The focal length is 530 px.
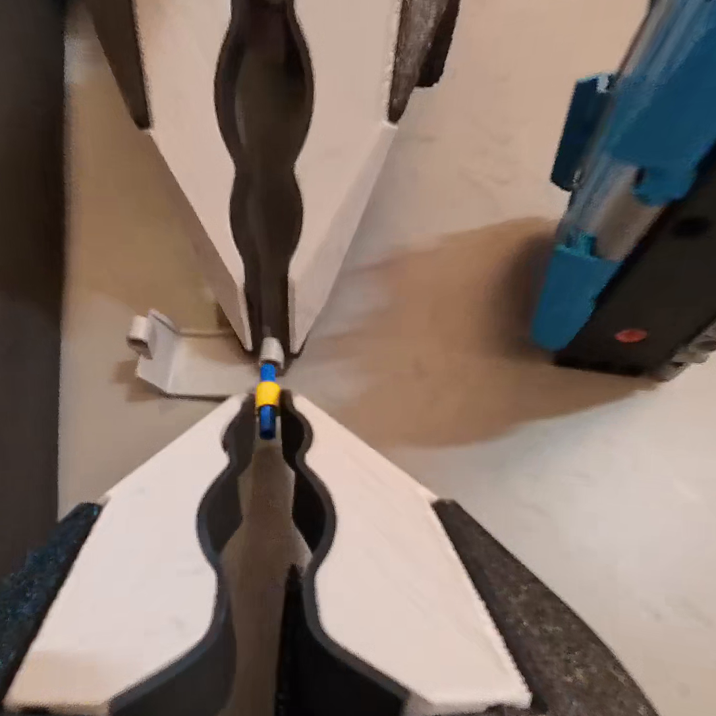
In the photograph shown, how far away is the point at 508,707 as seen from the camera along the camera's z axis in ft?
0.20

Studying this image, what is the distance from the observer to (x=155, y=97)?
0.456ft

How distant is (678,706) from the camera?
13.3 centimetres

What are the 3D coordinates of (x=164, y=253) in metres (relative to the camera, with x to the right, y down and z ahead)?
(-0.071, -0.036, 0.191)

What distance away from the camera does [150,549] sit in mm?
76

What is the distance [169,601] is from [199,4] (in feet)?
0.44

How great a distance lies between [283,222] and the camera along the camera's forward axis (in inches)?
7.71

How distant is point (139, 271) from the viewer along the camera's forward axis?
18.8 cm

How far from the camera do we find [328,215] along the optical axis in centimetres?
14.6

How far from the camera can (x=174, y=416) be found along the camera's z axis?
0.16 meters

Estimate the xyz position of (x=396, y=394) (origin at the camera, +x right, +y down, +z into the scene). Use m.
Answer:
(0.010, 0.013, 0.170)

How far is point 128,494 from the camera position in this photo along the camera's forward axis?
8.8 cm

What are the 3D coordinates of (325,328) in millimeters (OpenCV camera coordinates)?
(-13, -8, 180)
